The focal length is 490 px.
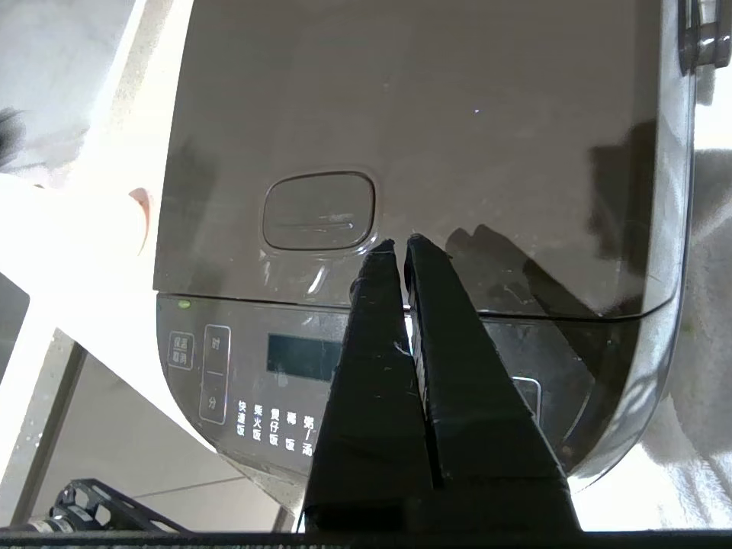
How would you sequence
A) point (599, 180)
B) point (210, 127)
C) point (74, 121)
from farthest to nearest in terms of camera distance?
point (74, 121), point (210, 127), point (599, 180)

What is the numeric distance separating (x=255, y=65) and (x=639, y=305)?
0.640 ft

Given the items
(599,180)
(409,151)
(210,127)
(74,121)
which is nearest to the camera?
(599,180)

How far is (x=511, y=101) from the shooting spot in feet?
0.528

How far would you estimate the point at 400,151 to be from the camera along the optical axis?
0.180 metres

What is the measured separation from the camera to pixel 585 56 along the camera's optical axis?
153 mm

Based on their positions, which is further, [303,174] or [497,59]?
[303,174]

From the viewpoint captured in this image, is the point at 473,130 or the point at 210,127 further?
the point at 210,127

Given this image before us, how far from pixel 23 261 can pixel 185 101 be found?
29.68 inches

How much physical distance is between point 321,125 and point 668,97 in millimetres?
124

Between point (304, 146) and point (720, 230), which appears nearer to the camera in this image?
point (304, 146)

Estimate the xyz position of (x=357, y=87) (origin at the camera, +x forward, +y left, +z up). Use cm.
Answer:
(19.6, 0.3, 7.5)

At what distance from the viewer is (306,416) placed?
0.648ft

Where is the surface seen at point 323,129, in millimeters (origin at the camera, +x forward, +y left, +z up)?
(202, 17, 60)

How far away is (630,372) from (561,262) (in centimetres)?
3.7

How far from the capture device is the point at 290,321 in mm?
205

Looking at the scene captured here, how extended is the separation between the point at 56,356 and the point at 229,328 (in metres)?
0.646

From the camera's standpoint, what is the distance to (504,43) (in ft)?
0.544

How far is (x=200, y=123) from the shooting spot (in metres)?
0.256

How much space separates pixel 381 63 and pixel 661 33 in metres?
0.095

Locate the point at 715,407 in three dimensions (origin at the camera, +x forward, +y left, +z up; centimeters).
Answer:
(25.1, -18.1, -6.9)

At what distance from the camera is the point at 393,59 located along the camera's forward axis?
188 millimetres

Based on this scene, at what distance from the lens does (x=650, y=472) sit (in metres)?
0.260
